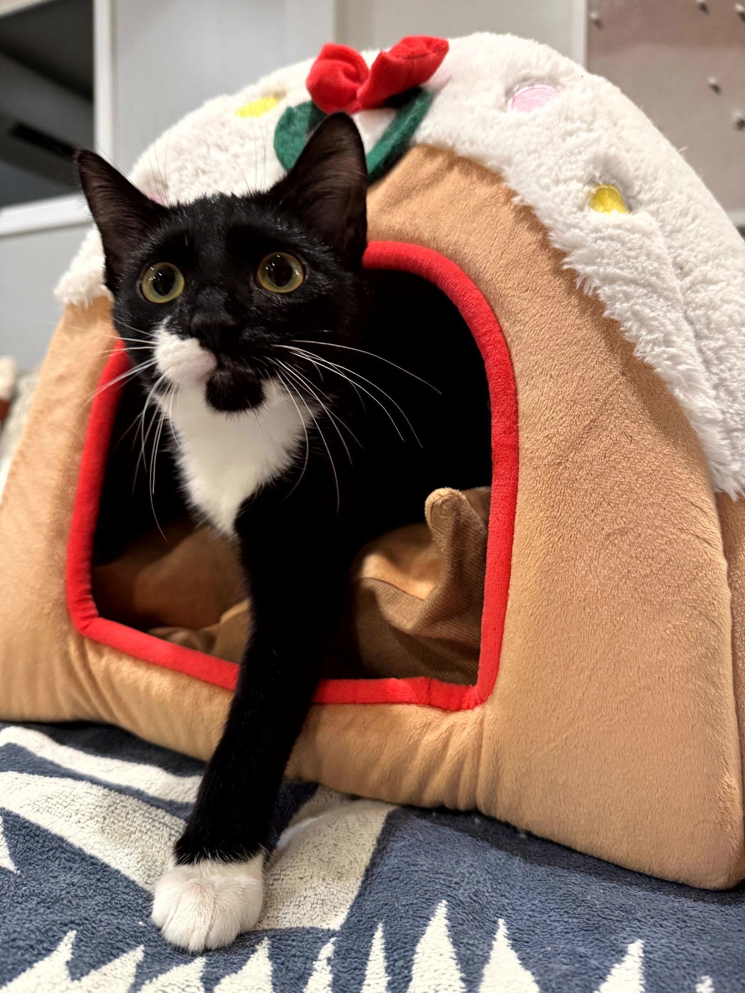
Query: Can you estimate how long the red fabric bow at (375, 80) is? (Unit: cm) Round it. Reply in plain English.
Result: Along its longest axis, the red fabric bow at (375, 80) measures 7 centimeters.
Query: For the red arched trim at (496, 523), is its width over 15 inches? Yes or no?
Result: no
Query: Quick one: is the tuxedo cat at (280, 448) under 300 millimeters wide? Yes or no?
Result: yes
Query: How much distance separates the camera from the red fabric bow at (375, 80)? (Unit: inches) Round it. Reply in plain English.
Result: The distance between the lens and the red fabric bow at (375, 80) is 16 inches.
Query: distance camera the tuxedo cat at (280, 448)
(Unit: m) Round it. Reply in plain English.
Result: The tuxedo cat at (280, 448) lies at roughly 0.39 meters from the camera.
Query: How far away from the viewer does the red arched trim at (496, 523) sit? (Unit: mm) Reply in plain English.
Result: The range from the camera to the red arched trim at (496, 523) is 357 millimeters.
